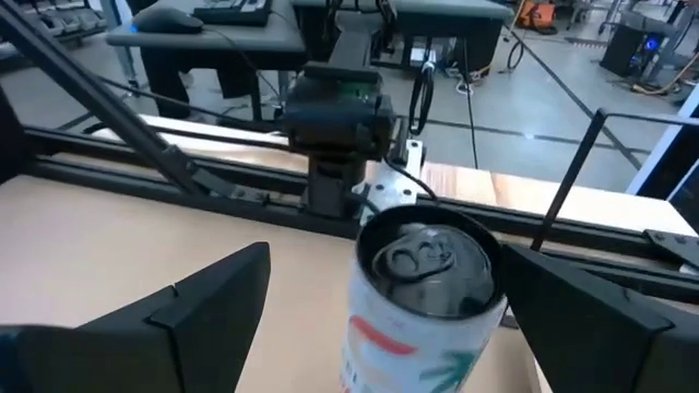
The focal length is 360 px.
**Is it the spot at pixel [330, 293] or the spot at pixel [246, 197] that's closer to the camera?
A) the spot at pixel [330, 293]
B) the spot at pixel [246, 197]**
A

**Less than 1000 mm between the lens and the spot at pixel [671, 39]?
A) Yes
B) No**
B

**I'm checking: the spot at pixel [508, 357] further than 100 mm from the camera?
A) No
B) Yes**
B

**Work out whether the spot at pixel [682, 262] or the spot at pixel [126, 368] is the more distant one.
A) the spot at pixel [682, 262]
B) the spot at pixel [126, 368]**
A

**How far away from the viewer does the spot at pixel [425, 282] sit?
A) 286 mm
B) 114 mm
C) 72 mm
D) 181 mm**
B

**What's the as-the-crow-flies distance from the spot at pixel [330, 293] to the spot at pixel [246, 197]?
A) 138 mm
B) 273 mm**
A

**how far between the spot at pixel [671, 39] and the spot at pixel [425, 282]
A) 4649 mm
B) 1874 mm
C) 2952 mm
D) 7322 mm**
A

